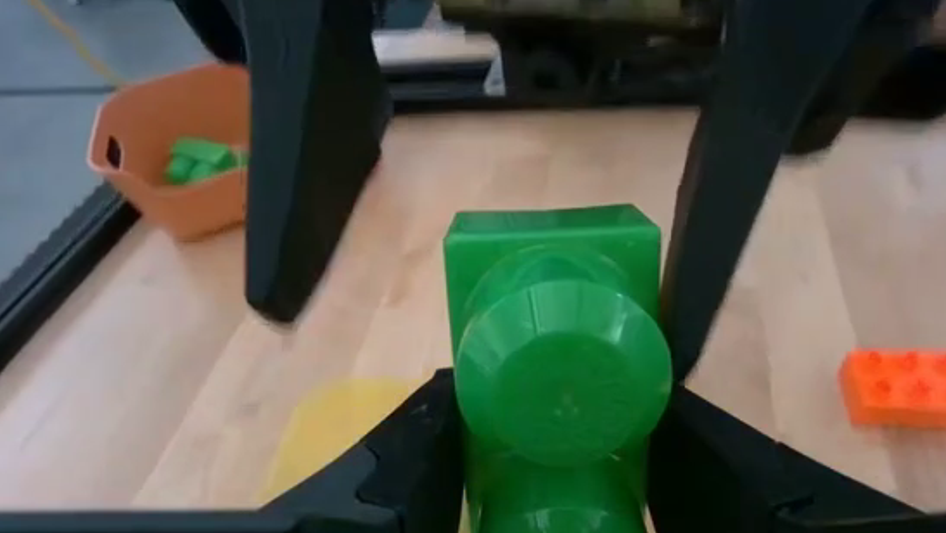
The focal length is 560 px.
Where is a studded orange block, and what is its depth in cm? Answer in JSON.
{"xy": [908, 388], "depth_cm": 25.4}
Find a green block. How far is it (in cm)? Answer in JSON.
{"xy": [201, 149], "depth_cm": 46.9}
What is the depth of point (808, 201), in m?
0.37
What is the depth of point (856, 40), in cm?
9.5
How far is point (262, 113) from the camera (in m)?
0.09
